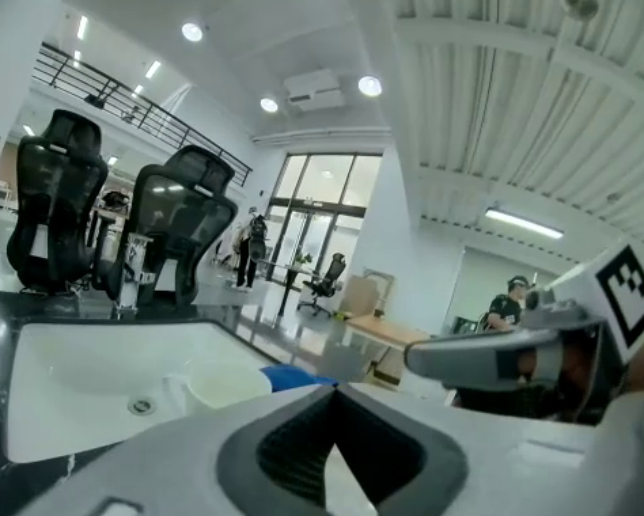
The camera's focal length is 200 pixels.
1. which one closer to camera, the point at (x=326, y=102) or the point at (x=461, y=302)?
the point at (x=461, y=302)
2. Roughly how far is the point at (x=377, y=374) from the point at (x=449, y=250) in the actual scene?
3.14 m
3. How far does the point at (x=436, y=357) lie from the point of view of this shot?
0.11 m
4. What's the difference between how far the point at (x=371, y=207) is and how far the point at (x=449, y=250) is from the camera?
0.81 m
